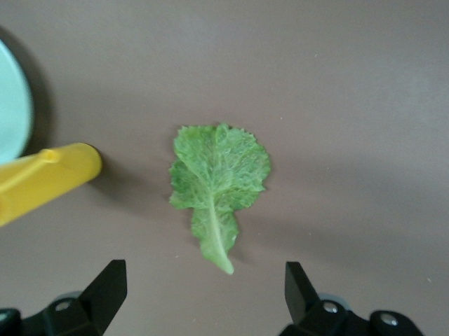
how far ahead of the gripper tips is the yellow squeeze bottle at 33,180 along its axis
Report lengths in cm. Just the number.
6.8
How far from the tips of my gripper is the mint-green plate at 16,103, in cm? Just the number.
31.1
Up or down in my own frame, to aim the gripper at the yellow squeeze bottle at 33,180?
up
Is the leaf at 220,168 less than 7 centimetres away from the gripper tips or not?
no
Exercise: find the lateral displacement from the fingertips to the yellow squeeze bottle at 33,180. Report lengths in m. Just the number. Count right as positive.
-0.150
